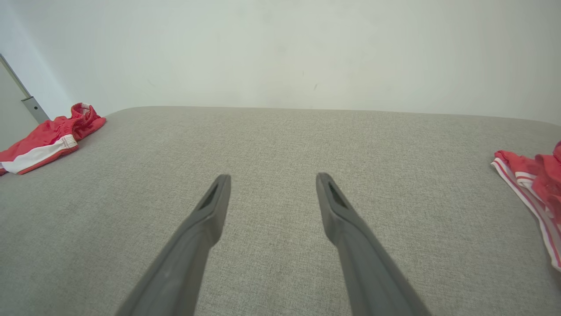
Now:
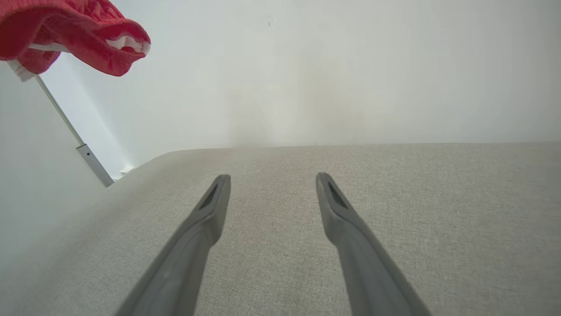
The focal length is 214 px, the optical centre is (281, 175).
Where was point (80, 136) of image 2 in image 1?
[26, 88]
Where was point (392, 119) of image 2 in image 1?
[343, 90]
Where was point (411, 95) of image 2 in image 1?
[360, 69]
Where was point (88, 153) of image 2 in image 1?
[36, 107]
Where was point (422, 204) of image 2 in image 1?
[346, 149]
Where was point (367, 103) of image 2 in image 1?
[323, 73]
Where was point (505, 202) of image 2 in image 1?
[404, 149]
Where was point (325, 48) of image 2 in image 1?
[288, 15]
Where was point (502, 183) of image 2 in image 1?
[407, 137]
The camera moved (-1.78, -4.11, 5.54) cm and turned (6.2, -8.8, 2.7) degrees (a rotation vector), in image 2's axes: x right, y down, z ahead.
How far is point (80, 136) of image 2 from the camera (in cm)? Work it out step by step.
Same point in image 1: (26, 88)
Lens distortion: too large to triangulate
Estimated depth ≈ 91.4 cm
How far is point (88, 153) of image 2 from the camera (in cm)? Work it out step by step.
Same point in image 1: (36, 107)
Lens distortion: too large to triangulate
Estimated depth ≈ 93.0 cm
